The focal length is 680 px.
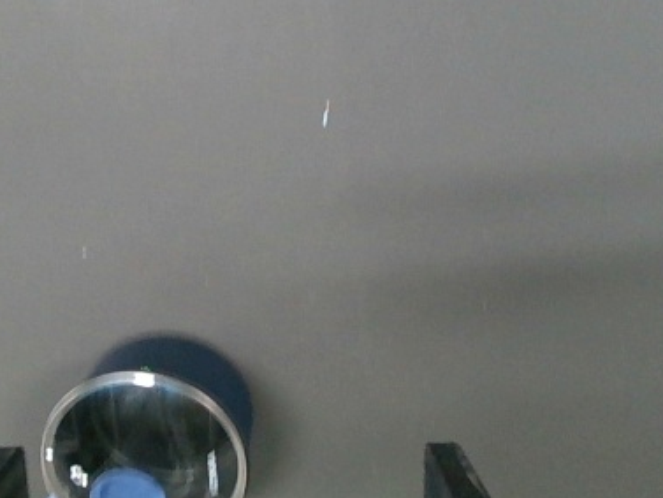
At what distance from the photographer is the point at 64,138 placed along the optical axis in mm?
551

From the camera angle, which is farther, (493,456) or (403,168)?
(493,456)

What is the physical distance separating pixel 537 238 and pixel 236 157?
258 mm

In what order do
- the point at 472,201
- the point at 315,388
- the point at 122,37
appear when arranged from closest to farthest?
the point at 122,37 < the point at 472,201 < the point at 315,388

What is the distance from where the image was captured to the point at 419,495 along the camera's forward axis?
66.3 centimetres

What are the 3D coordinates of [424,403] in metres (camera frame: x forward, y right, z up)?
(0.632, 0.083, -0.140)

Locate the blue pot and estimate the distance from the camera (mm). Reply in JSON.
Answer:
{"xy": [146, 461], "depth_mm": 541}

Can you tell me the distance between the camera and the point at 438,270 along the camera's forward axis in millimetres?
591

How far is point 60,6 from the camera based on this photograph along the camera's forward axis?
20.37 inches

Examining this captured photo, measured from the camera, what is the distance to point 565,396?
63.0cm

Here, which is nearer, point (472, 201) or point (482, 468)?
point (472, 201)

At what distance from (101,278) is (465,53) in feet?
1.18

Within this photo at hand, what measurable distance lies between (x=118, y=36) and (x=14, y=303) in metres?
0.26

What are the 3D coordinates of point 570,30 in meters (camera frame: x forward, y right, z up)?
(0.529, 0.180, 0.166)

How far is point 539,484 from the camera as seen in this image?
660 mm

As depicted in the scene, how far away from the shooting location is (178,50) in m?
0.53

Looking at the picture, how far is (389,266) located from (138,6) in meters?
0.30

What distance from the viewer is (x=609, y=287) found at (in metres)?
0.60
